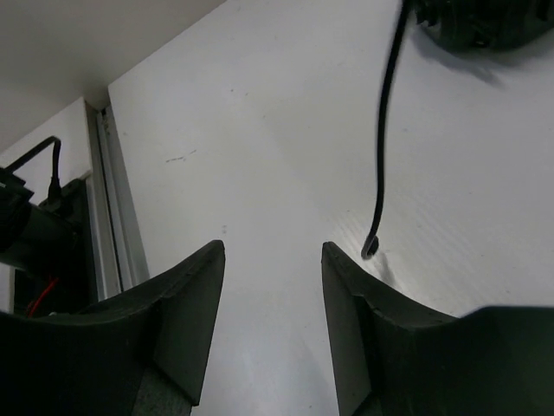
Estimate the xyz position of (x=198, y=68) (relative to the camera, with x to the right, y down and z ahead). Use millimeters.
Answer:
(-118, -188, 465)

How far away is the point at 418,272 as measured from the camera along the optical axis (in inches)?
8.90

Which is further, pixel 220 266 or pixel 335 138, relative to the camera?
pixel 335 138

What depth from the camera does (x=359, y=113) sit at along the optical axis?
0.32 meters

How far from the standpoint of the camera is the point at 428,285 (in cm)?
21.9

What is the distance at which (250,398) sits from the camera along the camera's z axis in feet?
0.74

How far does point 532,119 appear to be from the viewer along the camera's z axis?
249 mm

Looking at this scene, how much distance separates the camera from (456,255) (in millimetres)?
222

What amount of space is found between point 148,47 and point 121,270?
37.8 centimetres

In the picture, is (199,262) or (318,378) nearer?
(199,262)

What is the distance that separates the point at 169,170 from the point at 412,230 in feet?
0.87

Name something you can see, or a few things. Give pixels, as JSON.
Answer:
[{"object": "thin black cable", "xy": [383, 113]}]

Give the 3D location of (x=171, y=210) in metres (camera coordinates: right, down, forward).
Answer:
(-0.115, 0.005, 0.346)

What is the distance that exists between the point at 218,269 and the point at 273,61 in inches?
13.24

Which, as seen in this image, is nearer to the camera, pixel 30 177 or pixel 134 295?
pixel 134 295

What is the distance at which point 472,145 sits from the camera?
258 mm

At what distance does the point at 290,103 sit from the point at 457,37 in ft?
0.53

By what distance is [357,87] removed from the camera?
0.33 metres
